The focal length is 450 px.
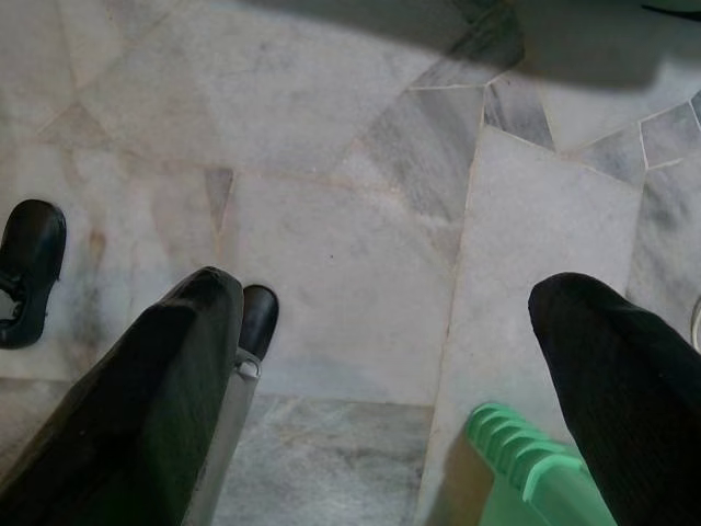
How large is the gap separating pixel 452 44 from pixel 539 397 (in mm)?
561

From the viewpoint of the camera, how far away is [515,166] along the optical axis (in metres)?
0.68

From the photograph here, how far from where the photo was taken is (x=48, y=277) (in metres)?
0.58

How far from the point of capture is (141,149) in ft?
1.98

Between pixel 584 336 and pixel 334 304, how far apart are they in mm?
574

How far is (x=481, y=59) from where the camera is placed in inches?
26.18

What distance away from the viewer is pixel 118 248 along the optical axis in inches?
23.85

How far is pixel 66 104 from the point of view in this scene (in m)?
0.59

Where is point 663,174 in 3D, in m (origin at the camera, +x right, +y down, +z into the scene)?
(0.512, -0.139, 0.721)

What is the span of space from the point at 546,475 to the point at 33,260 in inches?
26.78

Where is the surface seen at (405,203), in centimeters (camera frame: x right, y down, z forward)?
(8.2, -8.3, 65.8)

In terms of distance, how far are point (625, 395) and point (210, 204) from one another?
1.992 feet

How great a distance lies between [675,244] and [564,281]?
0.81 metres

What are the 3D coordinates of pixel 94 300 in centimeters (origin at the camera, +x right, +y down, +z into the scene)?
(-35.0, 5.6, 60.5)

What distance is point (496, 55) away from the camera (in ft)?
2.19

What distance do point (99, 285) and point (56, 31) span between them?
34.1 cm

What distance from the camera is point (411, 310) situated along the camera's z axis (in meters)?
0.67

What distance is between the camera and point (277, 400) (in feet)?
2.12
